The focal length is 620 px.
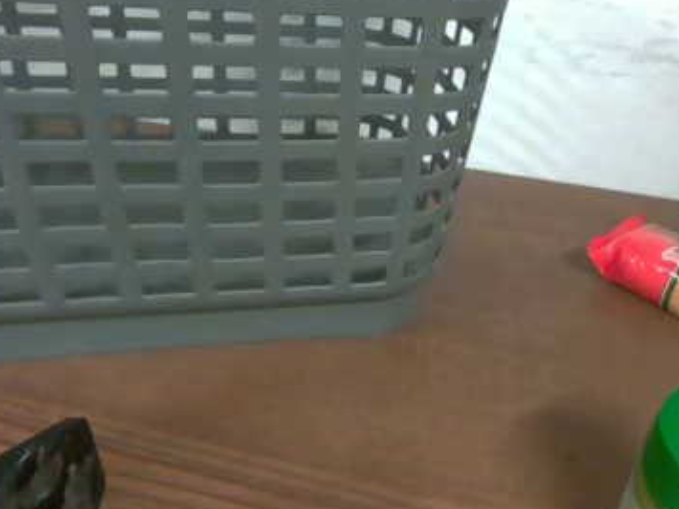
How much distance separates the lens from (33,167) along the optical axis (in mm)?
288

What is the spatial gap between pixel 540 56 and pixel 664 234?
0.682 ft

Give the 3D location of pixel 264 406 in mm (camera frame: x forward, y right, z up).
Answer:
(340, -38, -80)

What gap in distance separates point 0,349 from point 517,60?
455mm

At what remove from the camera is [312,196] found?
31.2 cm

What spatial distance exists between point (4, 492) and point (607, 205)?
561 mm

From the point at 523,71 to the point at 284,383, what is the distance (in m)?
0.372

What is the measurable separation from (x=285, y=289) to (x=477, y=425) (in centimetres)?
12.7

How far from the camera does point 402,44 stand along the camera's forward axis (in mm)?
276

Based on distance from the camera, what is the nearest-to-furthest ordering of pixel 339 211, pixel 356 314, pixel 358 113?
pixel 358 113 → pixel 339 211 → pixel 356 314

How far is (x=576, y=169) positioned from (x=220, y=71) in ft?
1.395

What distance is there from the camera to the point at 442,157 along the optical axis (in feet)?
1.056

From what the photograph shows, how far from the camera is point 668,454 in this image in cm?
20.7

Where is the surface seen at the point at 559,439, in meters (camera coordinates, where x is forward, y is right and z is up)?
(0.319, 0.116, -0.098)

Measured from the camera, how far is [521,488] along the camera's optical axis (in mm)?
294

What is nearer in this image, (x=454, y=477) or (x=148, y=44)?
(x=148, y=44)

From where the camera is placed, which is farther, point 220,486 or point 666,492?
point 220,486

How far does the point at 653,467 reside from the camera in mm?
215

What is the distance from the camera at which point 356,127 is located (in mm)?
291

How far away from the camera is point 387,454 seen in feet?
1.027

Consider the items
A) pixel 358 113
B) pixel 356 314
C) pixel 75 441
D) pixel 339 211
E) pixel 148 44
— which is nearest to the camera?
pixel 75 441

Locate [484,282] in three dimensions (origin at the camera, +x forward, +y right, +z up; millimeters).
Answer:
(443, 106, -20)

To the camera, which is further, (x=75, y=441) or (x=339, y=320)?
(x=339, y=320)
